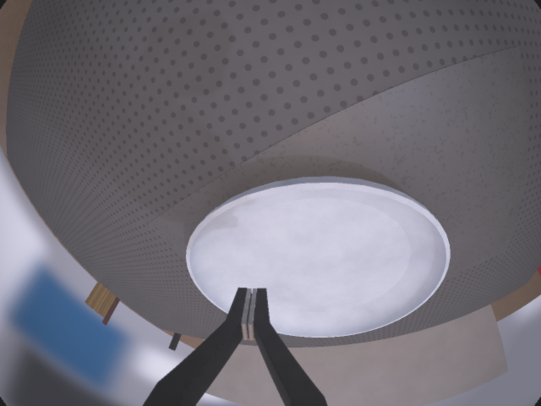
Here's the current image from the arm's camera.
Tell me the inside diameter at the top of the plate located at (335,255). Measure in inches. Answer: Approximately 8.6 inches
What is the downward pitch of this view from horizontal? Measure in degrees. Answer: Approximately 52°
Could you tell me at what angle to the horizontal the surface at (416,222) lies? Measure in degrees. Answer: Approximately 35°
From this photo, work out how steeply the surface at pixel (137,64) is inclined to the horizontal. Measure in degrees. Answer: Approximately 0°
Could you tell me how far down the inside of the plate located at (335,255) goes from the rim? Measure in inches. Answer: Approximately 1.0 inches
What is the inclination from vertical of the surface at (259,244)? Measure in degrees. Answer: Approximately 90°
